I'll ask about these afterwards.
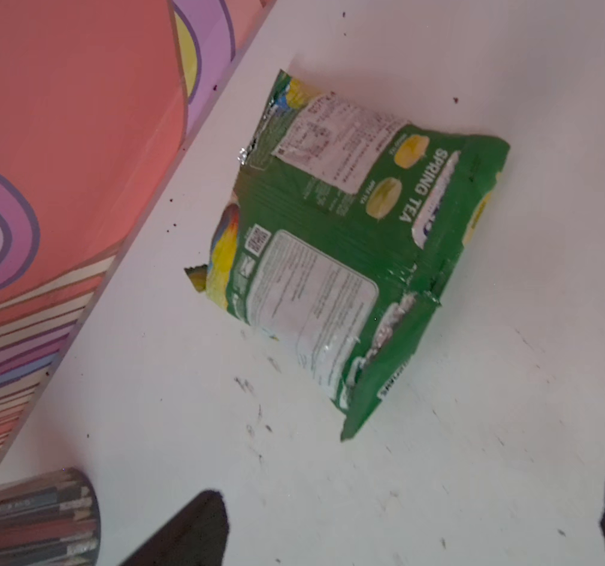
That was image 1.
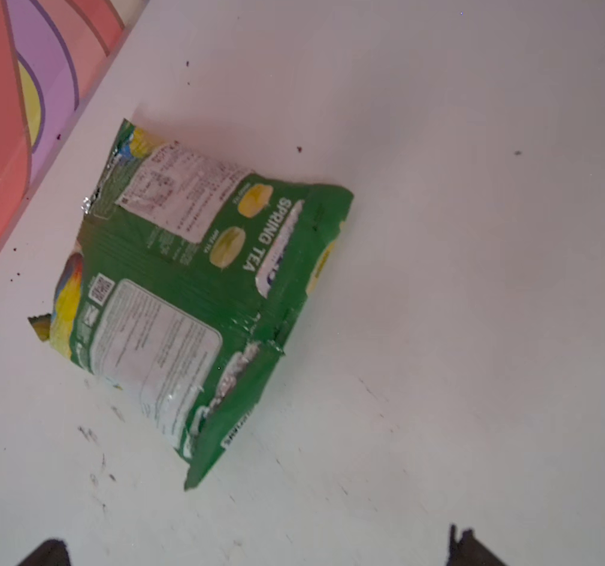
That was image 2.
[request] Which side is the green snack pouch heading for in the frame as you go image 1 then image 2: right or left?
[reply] left
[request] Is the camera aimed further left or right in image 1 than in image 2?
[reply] left
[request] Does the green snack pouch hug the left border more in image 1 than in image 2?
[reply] no
